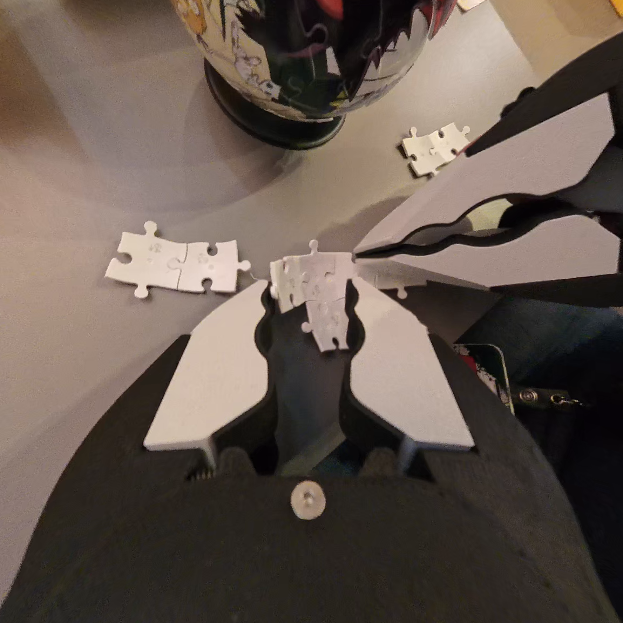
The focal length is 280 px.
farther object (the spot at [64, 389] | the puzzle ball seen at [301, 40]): the spot at [64, 389]
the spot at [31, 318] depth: 0.13 metres
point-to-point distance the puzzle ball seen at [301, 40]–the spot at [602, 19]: 0.49 metres
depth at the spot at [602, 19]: 0.32 metres
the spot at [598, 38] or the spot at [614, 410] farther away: the spot at [598, 38]
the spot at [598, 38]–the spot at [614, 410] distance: 0.42 metres
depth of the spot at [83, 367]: 0.13 metres
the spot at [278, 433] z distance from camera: 0.15 metres
